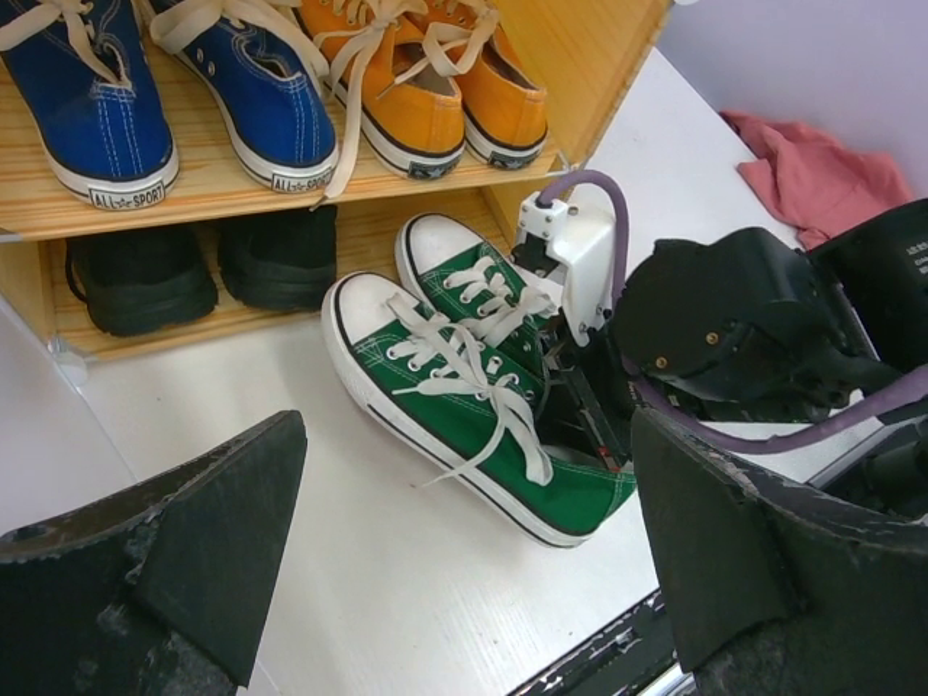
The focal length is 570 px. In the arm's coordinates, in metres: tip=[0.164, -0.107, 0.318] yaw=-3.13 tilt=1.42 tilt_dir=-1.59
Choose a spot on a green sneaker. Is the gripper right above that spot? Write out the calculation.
Green sneaker: at (453, 398)
Where the gripper would land: (368, 587)
Error right in the image ≈ 0.038 m
Error up in the image ≈ 0.106 m
Image right, in the arm's axes = (cos(yaw), sin(yaw)) = (cos(-3.13), sin(-3.13)) = (-1.000, -0.012)
Image up, in the arm's axes = (-sin(yaw), cos(yaw)) = (0.012, -1.000)
Move = error right * image right + error up * image up = 0.038 * (-1.000, -0.012) + 0.106 * (0.012, -1.000) = (-0.037, -0.106) m
Goal = tip + move = (0.164, -0.107) + (-0.037, -0.106) = (0.127, -0.213) m
Distance to move = sqrt((-0.037)^2 + (-0.106)^2) = 0.112 m
Lined up (within 0.02 m)? 0.112 >= 0.02, so no
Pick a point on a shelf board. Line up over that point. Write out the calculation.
Shelf board: at (213, 187)
Where the gripper would land: (368, 587)
Error right in the image ≈ -0.128 m
Error up in the image ≈ 0.207 m
Image right, in the arm's axes = (cos(yaw), sin(yaw)) = (cos(-3.13), sin(-3.13)) = (-1.000, -0.012)
Image up, in the arm's axes = (-sin(yaw), cos(yaw)) = (0.012, -1.000)
Move = error right * image right + error up * image up = -0.128 * (-1.000, -0.012) + 0.207 * (0.012, -1.000) = (0.130, -0.205) m
Goal = tip + move = (0.164, -0.107) + (0.130, -0.205) = (0.294, -0.312) m
Distance to move = sqrt(0.130^2 + (-0.205)^2) = 0.243 m
Lined up to begin with (within 0.02 m)? 0.243 >= 0.02, so no
